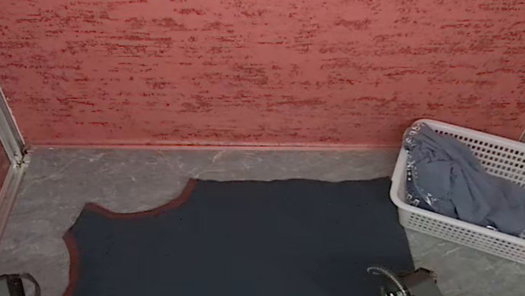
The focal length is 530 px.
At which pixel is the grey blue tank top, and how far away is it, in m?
(442, 174), 1.037 m
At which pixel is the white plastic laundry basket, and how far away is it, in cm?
(492, 194), 109.3 cm
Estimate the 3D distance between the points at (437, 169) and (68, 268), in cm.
74.4
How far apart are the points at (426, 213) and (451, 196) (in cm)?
9.3
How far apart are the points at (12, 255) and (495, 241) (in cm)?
93.6
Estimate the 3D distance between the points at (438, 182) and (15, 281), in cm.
77.0
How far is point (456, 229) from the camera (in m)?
1.014
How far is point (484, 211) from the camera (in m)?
1.041
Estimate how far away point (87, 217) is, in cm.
110.5
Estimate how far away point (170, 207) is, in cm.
111.3
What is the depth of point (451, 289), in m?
1.019
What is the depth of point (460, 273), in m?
1.040
